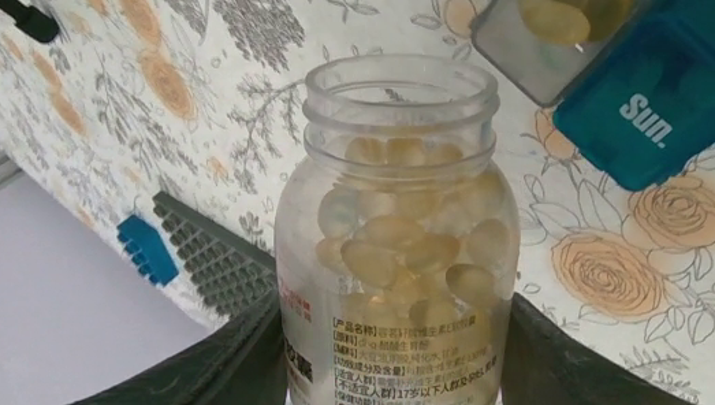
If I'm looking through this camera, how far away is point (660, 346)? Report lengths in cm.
Approximately 19.6 cm.
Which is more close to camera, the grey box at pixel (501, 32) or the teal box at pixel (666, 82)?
The teal box.
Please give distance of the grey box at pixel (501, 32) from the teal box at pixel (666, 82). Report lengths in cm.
Around 3.9 cm, point to point.
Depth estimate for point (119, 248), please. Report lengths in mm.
That's 651 mm.
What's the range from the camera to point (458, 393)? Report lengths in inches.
Somewhere near 4.5 in.
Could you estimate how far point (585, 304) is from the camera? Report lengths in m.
I'd estimate 0.209 m.
